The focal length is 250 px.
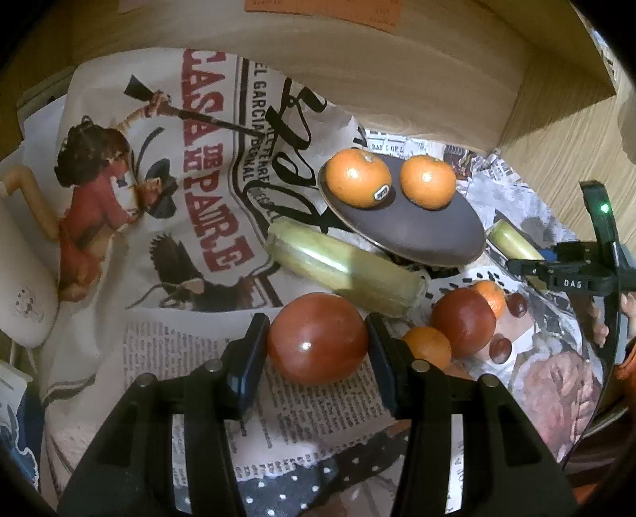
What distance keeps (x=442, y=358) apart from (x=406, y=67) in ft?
1.228

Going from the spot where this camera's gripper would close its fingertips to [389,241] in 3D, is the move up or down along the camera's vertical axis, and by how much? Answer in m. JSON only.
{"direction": "up", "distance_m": 0.047}

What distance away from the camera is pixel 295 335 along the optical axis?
96mm

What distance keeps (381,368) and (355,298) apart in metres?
0.073

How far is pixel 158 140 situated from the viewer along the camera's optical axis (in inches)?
6.59

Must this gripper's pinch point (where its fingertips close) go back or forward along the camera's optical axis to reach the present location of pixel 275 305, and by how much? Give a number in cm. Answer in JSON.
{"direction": "forward", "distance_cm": 2.9}

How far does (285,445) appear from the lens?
0.094 meters

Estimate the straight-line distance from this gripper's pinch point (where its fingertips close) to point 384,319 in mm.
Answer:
57

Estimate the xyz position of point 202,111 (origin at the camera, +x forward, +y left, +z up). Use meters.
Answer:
(0.168, 0.100, 0.126)

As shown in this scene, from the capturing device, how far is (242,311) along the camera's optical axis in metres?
0.150

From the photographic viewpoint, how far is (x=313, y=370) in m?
0.092

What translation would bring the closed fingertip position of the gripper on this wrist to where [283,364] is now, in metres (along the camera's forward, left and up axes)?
(-0.034, 0.015, -0.011)

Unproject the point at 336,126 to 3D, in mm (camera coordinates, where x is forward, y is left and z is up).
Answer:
(283, -23, 167)

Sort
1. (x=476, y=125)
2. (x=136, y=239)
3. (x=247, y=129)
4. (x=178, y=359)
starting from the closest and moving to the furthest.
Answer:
(x=178, y=359)
(x=136, y=239)
(x=247, y=129)
(x=476, y=125)

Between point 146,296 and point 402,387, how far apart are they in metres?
0.159

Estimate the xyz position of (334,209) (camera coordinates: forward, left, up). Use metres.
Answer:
(0.200, -0.014, 0.039)

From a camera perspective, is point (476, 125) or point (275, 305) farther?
point (476, 125)

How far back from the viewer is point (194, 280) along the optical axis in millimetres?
157

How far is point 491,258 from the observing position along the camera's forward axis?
22.8cm

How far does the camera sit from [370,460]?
0.092 metres

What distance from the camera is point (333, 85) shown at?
278mm

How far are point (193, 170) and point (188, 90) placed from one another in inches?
2.92

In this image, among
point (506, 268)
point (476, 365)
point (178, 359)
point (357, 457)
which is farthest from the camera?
point (506, 268)

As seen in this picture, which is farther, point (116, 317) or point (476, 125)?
point (476, 125)

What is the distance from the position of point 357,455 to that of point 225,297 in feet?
0.415

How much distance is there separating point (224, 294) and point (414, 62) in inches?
15.44

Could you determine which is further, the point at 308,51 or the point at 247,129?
the point at 308,51
